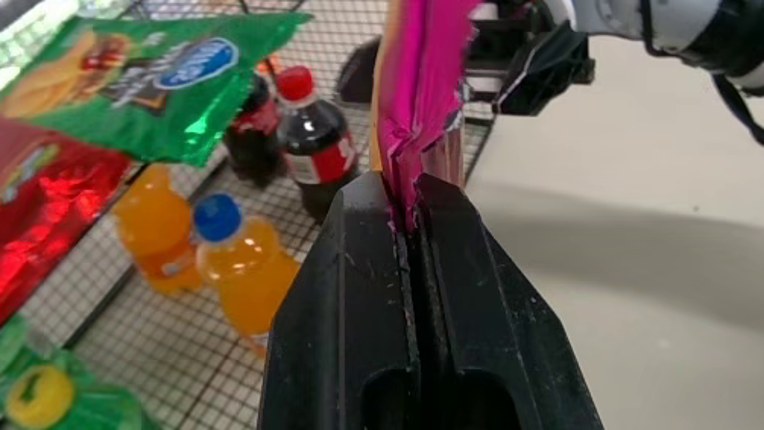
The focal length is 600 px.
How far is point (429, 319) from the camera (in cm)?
6.6
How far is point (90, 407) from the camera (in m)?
0.320
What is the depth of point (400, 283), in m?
0.069
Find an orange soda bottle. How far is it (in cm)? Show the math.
Pixel: (242, 259)
Edge pixels: (216, 288), (280, 246)
Span in pixels = √((280 − 216)² + (288 − 246)²) = 77 px
Physical span ≈ 4.8 cm
Depth = focal length × physical span / span in pixels = 600 × 4.8 / 77 = 37.4 cm
